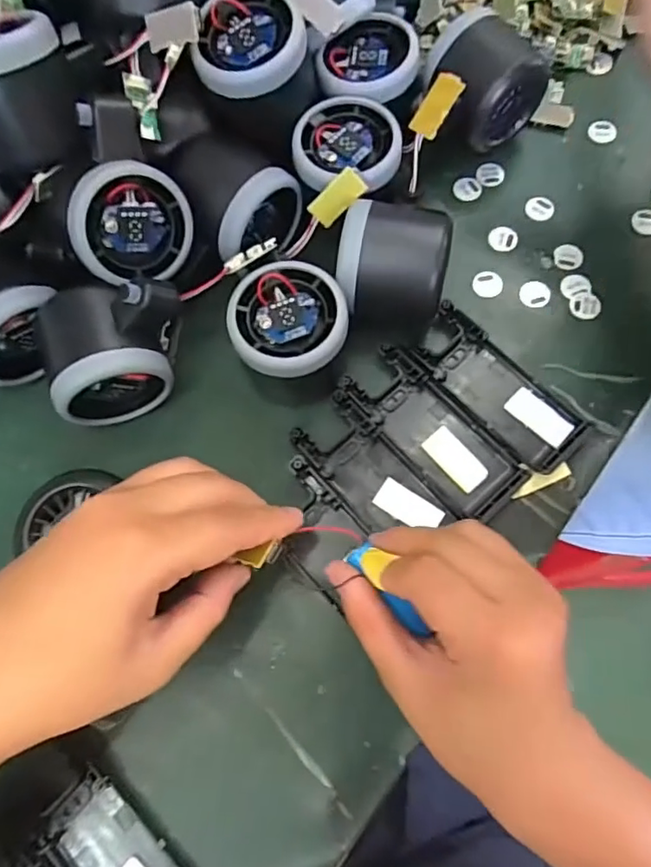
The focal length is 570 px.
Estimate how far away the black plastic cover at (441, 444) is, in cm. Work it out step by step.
Edge pixels: (351, 379), (481, 518)
Physical span ≈ 10.0 cm
Span in pixels = √((481 - 351)² + (518 - 379)²) = 190 px
Distance = focal length × physical span / span in pixels = 570 × 10.0 / 190 = 30.0 cm
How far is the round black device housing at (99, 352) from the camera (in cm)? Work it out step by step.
Edge pixels: (106, 287), (106, 426)
Physical span ≈ 7.1 cm
Span in pixels = 426 - 287 = 139 px
Distance = focal length × physical span / span in pixels = 570 × 7.1 / 139 = 29.1 cm
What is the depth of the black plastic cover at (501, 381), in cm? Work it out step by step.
Edge pixels: (436, 318), (581, 441)
Physical span ≈ 10.2 cm
Span in pixels = √((581 - 436)² + (441 - 318)²) = 190 px
Distance = focal length × physical span / span in pixels = 570 × 10.2 / 190 = 30.6 cm
